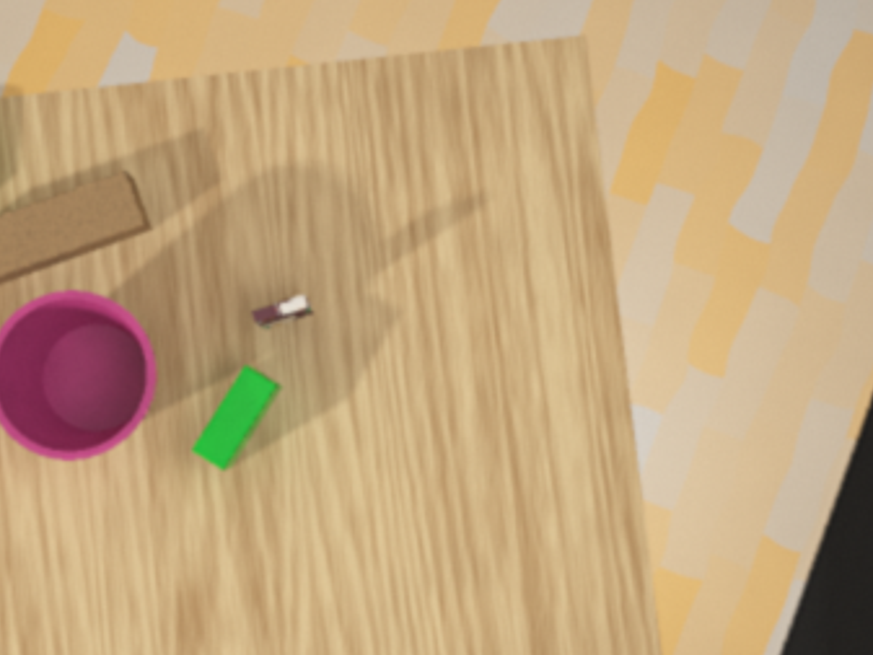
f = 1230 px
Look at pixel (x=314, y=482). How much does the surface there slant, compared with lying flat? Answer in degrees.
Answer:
0
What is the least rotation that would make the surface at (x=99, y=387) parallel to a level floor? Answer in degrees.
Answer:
0
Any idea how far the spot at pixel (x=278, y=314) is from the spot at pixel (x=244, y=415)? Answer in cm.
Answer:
6
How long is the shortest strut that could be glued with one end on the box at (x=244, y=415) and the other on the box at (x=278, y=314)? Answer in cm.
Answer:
2
